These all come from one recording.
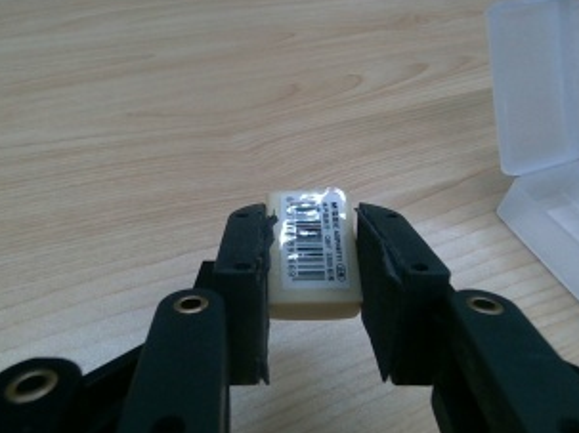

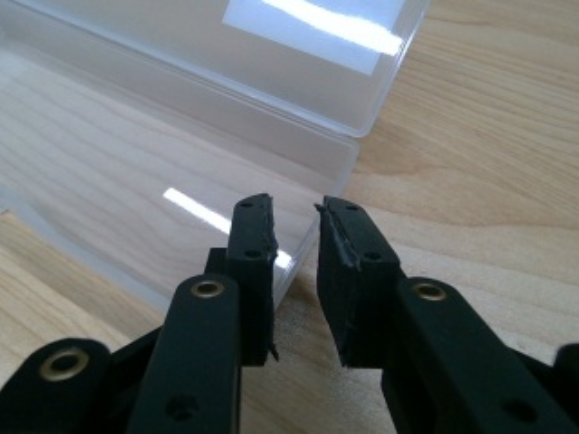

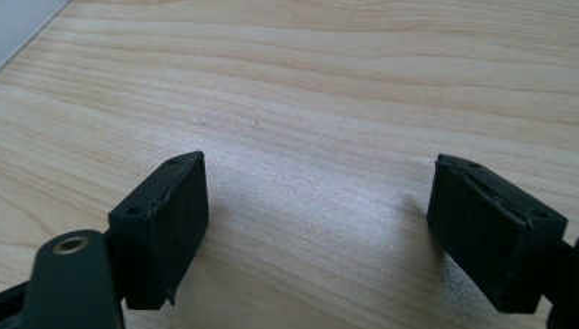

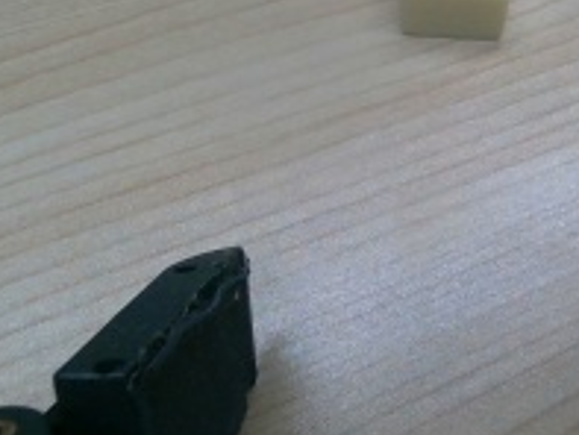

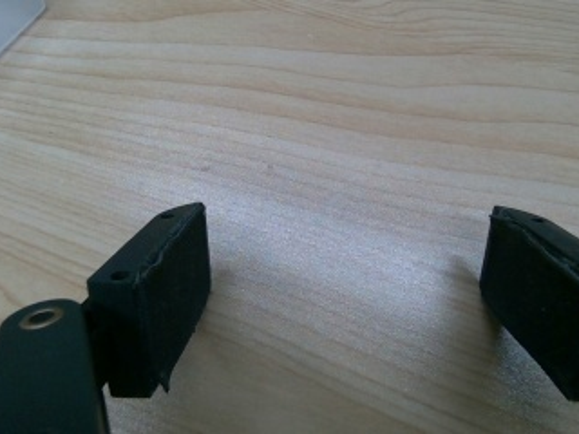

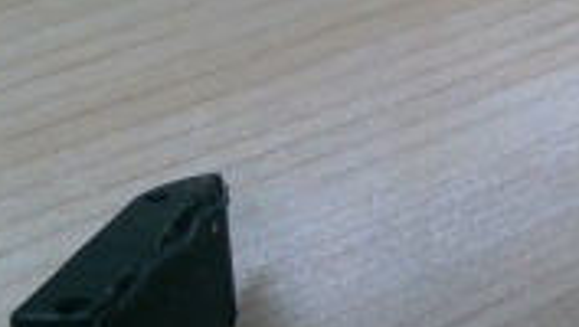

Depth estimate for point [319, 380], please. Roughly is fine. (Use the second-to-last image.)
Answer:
The depth is 94mm.
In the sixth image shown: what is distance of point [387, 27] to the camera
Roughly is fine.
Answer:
I'd estimate 131mm.
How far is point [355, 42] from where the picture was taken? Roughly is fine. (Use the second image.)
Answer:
Somewhere near 125mm.
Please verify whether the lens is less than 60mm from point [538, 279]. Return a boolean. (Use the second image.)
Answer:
False
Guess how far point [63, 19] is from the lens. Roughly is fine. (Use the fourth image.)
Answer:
That's 160mm.
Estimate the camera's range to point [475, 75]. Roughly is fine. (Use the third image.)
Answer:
Point [475, 75] sits about 133mm away.
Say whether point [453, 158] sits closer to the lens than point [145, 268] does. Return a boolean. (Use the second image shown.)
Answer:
False
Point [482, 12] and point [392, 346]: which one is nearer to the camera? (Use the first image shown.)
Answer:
Point [392, 346], it seems.
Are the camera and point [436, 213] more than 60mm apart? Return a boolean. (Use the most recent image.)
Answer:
True
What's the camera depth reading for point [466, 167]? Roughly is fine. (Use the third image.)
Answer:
Maybe 80mm.
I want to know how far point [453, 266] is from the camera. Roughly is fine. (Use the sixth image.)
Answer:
Approximately 106mm.
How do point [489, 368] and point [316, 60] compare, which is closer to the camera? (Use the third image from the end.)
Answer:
Point [489, 368] is closer to the camera.
